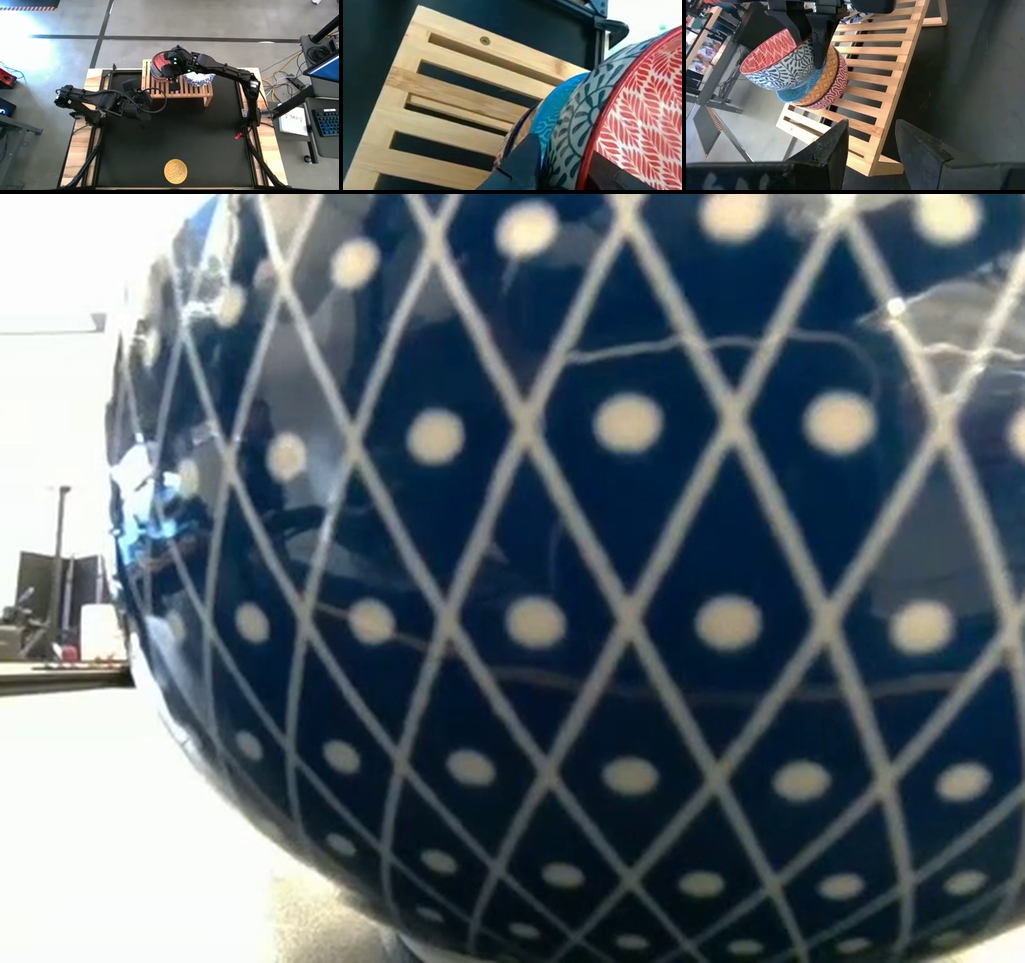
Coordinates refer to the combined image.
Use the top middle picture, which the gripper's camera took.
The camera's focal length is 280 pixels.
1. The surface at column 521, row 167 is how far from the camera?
7.6 centimeters
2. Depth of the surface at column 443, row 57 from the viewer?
21.6 centimeters
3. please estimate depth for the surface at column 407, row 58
20.4 centimeters
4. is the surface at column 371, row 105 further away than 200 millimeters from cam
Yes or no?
yes
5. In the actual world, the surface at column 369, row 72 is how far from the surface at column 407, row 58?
19.2 centimeters
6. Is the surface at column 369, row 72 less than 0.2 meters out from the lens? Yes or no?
no
